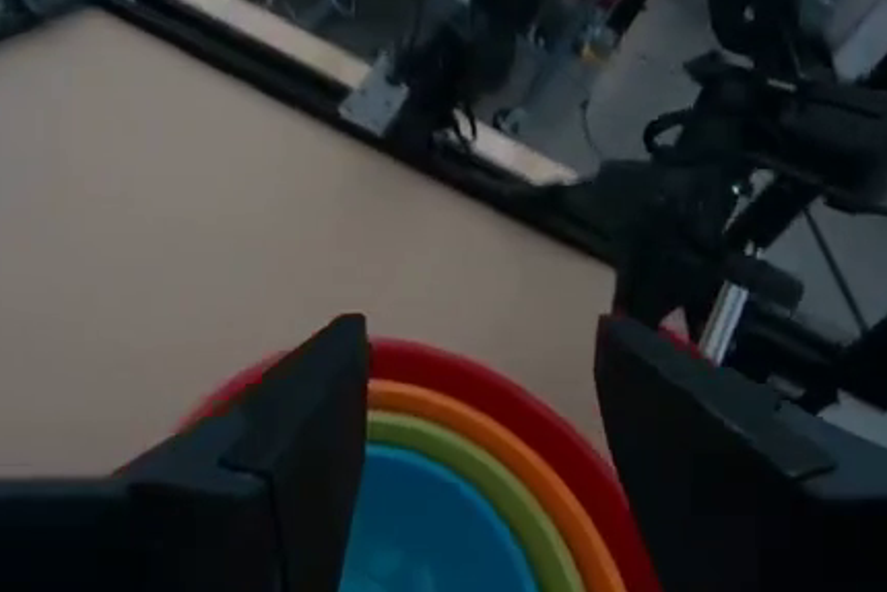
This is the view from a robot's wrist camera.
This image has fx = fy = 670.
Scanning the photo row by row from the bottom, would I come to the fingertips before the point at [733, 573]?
No.
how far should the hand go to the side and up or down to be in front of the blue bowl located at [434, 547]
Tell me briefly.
Translate 1.0 cm left and 21.6 cm down.
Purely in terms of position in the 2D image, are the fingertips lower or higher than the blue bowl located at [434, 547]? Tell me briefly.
The fingertips are higher in the 2D image.
